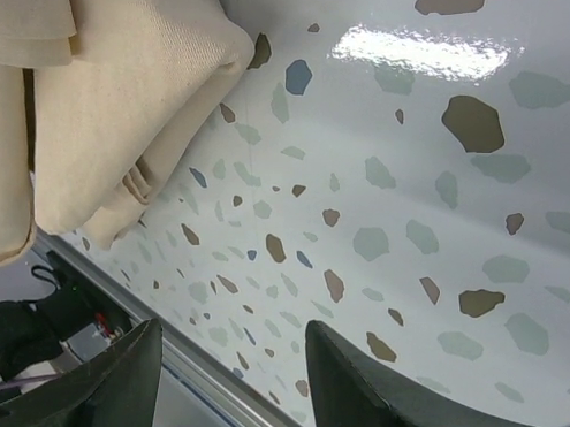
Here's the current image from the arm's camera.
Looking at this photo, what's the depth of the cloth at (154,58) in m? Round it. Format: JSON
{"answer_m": 0.15}

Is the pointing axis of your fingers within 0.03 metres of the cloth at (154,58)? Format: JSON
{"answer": false}

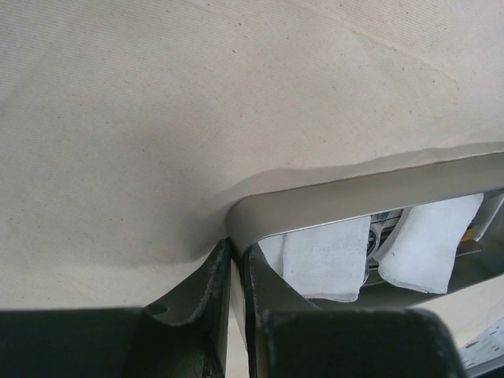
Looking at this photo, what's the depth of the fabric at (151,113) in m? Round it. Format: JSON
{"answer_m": 0.11}

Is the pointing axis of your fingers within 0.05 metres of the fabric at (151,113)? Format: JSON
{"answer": false}

